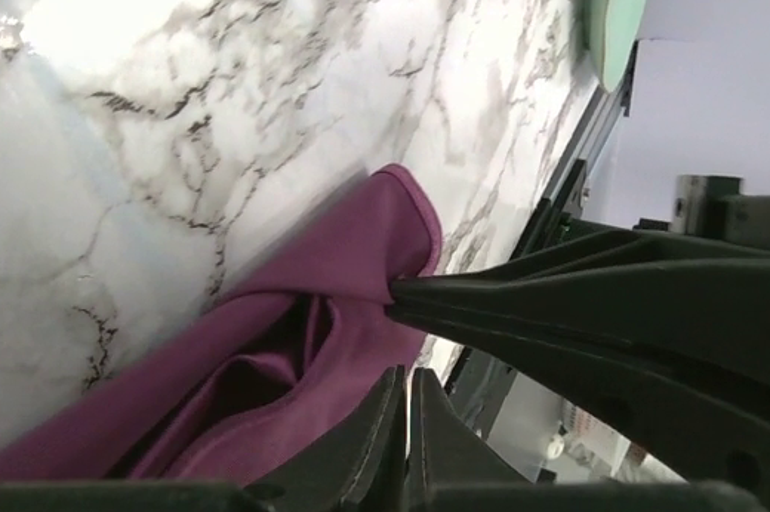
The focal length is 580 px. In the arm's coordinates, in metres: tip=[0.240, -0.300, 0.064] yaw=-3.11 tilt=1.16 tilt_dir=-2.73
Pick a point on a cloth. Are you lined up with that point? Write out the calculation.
Cloth: at (231, 398)
Going straight down, the gripper lands at: (407, 378)
Offset right in the picture ~ -0.023 m
Offset up in the picture ~ -0.002 m
Picture right, in the arm's axes = (cos(yaw), sin(yaw)) = (cos(-3.11), sin(-3.11)) = (-1.000, -0.032)
Picture up, in the arm's axes = (-sin(yaw), cos(yaw)) = (0.032, -1.000)
Move = offset right * picture right + offset up * picture up = -0.023 * (-1.000, -0.032) + (-0.002) * (0.032, -1.000) = (0.023, 0.003) m
Target = tip + move = (0.240, -0.300) + (0.023, 0.003) = (0.263, -0.297) m
Length of the move = sqrt(0.023**2 + 0.003**2) = 0.023 m
Lined up (within 0.02 m)? 0.023 >= 0.02, so no
